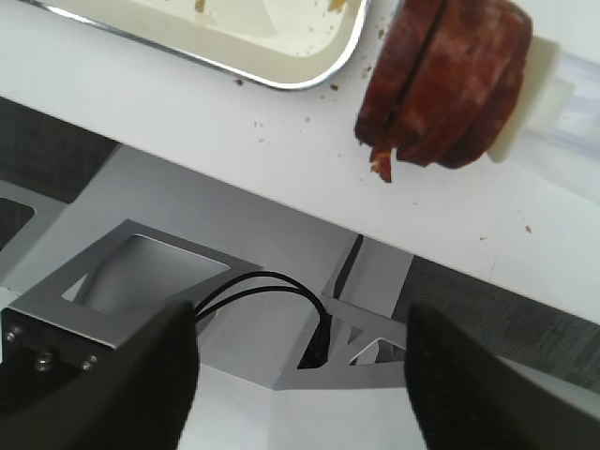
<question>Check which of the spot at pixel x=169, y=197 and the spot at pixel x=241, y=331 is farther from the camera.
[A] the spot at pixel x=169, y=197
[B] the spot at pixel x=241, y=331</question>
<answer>[A] the spot at pixel x=169, y=197</answer>
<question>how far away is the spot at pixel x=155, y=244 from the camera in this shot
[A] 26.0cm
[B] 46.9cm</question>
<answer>[B] 46.9cm</answer>
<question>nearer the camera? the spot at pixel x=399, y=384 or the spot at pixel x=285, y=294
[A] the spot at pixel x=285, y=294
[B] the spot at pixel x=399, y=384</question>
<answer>[B] the spot at pixel x=399, y=384</answer>
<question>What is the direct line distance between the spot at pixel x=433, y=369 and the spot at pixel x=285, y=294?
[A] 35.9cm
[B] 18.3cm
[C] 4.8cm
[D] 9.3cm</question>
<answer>[A] 35.9cm</answer>
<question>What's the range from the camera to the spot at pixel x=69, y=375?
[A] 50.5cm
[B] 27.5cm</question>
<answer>[B] 27.5cm</answer>
